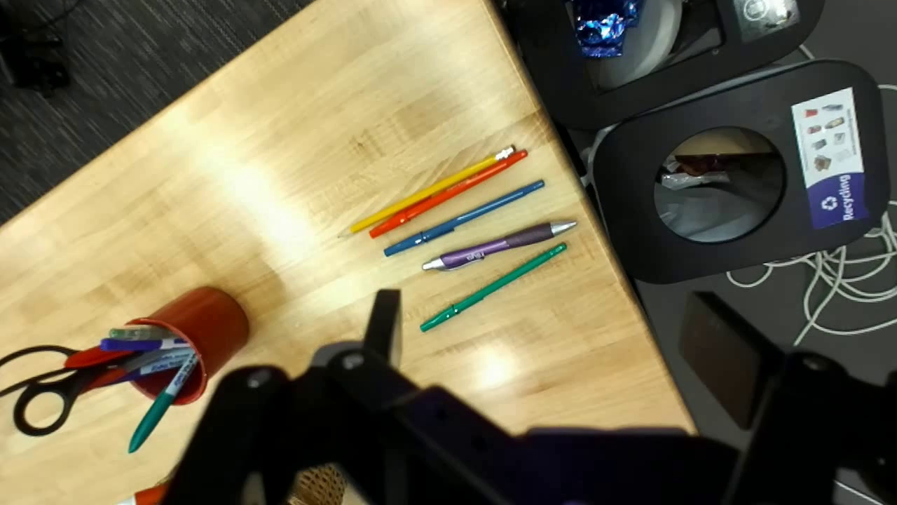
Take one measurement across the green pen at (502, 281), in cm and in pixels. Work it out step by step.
Physical span: about 15.4 cm
Edge pixels: (420, 329), (566, 245)
Span in pixels = sqrt((566 - 420)^2 + (329 - 245)^2) = 168 px
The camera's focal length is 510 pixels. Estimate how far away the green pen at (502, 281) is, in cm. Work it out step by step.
Depth = focal length * physical span / span in pixels = 510 * 15.4 / 168 = 46.8 cm
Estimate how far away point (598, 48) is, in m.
0.896
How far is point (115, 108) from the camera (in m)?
1.606
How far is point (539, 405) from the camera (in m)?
0.491
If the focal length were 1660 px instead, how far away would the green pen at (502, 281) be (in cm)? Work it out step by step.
Depth = focal length * physical span / span in pixels = 1660 * 15.4 / 168 = 152.2 cm
